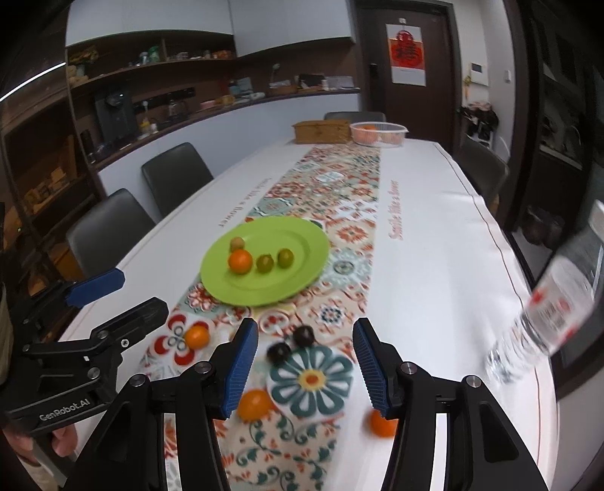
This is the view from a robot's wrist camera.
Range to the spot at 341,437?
181 mm

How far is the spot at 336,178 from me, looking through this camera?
628 mm

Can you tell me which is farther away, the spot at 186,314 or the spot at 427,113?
The spot at 427,113

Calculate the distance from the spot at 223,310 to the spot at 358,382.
213 mm

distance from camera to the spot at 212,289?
334 mm

